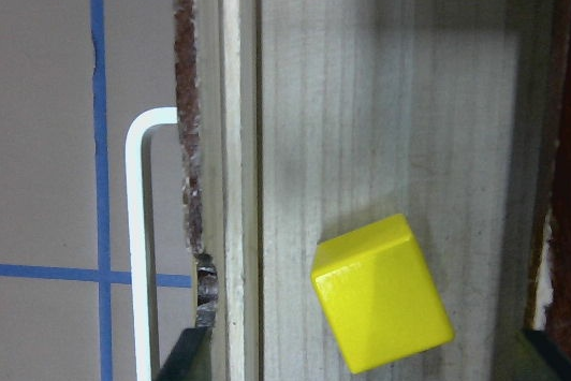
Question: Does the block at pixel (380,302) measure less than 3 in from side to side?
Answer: yes

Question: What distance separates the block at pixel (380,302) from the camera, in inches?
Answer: 8.5 in

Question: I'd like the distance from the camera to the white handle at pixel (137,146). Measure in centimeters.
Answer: 22.2 cm

